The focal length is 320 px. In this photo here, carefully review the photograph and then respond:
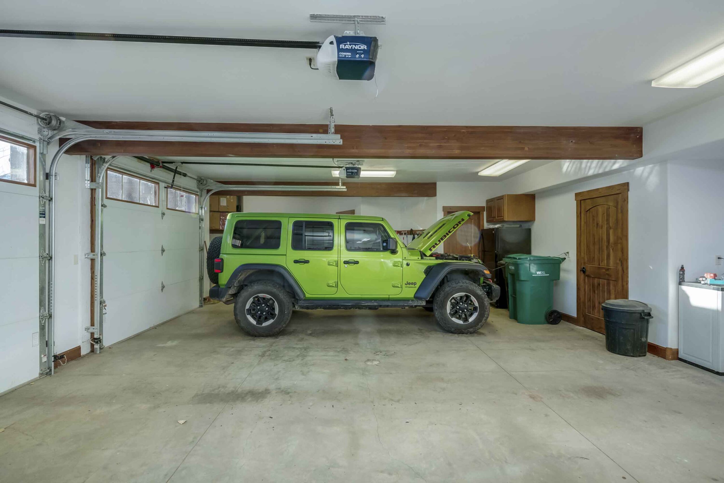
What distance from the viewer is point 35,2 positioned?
192 cm

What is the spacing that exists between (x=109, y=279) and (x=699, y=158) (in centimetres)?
780

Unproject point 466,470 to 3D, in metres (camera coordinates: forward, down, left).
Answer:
(2.06, 1.46, -0.67)

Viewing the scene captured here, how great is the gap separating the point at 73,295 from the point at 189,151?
7.40 feet

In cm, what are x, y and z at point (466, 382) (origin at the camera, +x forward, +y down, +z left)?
(333, 145, -107)

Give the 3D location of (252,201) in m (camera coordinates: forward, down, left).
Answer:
(10.33, -1.27, 3.50)

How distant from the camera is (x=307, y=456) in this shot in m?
2.20

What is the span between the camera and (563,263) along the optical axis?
19.7ft

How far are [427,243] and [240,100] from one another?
3499 millimetres

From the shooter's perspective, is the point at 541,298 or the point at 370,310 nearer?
the point at 541,298

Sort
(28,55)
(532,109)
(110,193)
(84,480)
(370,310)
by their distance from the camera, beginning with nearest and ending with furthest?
(84,480)
(28,55)
(532,109)
(110,193)
(370,310)

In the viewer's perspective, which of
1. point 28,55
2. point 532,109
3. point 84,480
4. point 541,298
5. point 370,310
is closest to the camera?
point 84,480

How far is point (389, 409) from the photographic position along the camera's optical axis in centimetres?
280

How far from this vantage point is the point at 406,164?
5.96m

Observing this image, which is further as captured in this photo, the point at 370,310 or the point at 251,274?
the point at 370,310

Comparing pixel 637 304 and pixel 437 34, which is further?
pixel 637 304

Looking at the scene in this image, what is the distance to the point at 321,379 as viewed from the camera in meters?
3.41

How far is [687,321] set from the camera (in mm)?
3828

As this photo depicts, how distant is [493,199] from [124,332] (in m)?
7.34

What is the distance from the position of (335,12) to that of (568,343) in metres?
5.01

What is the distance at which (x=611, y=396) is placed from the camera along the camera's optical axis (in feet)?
9.94

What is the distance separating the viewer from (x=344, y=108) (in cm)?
354

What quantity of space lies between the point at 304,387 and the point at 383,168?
14.3 feet
